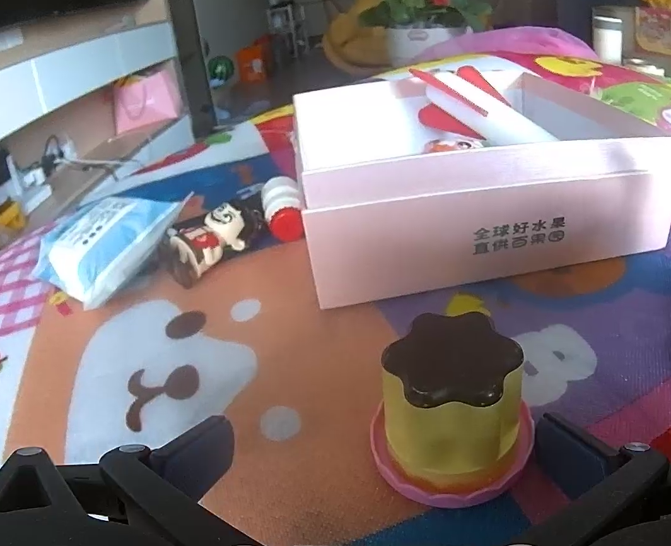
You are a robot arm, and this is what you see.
How far is the spot at pixel [122, 529] from where the picture was taken in meters? Roughly is fine. Use a full sentence. Answer: The z-distance from the camera to the spot at pixel [122, 529] is 0.06 meters.
What's the depth of the small figurine located at [210, 237] in this frame in meters? Roughly is fine. Use a full sentence. Answer: The distance between the lens and the small figurine located at [210, 237] is 0.26 meters.
the blue tissue pack located at [103, 243] further than 0.15 meters from cam Answer: yes
What's the distance to the open pink box located at [488, 205] from the camera position in meters? Roughly is fine. Use a full sentence. Answer: The depth at the open pink box located at [488, 205] is 0.20 meters.
